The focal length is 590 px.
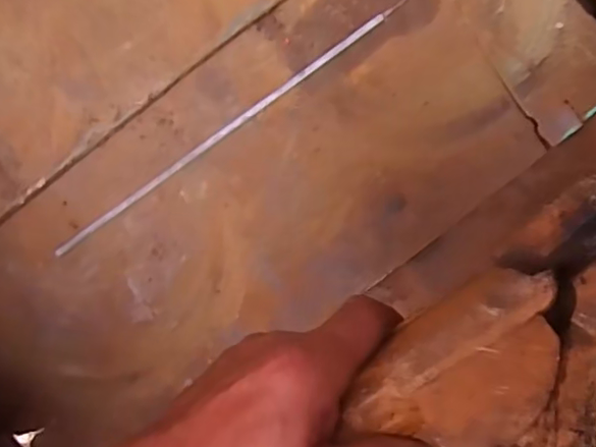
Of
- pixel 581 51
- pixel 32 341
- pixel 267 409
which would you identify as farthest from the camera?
pixel 32 341

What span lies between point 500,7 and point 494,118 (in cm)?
8.7

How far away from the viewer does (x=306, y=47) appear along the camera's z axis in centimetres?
46.7

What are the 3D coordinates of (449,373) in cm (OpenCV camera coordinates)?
(5.7, 5.6, 22.1)

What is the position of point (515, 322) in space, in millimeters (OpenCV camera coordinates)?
(80, 36, 216)

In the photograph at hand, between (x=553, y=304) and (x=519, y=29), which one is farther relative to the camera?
(x=519, y=29)

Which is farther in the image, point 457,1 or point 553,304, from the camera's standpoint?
point 457,1

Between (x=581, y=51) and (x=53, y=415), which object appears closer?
(x=581, y=51)

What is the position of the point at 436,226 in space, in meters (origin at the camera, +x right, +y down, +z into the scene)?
(0.110, 0.002, 0.464)

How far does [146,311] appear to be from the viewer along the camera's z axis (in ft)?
1.57

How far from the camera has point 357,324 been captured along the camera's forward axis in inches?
9.28

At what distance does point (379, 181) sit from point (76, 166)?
24.3 cm

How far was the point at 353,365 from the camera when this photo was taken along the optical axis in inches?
8.92

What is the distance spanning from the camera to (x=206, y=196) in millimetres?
477

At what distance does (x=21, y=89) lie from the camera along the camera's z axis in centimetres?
46.1

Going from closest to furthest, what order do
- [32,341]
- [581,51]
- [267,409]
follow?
[267,409]
[581,51]
[32,341]

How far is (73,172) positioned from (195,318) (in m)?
0.15

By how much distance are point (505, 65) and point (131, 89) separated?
0.29 meters

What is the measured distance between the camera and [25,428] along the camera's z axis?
19.89 inches

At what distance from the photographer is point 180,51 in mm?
459

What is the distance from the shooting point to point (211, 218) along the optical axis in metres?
0.48

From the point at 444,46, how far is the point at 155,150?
24.5cm

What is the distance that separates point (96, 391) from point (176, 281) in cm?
11.4
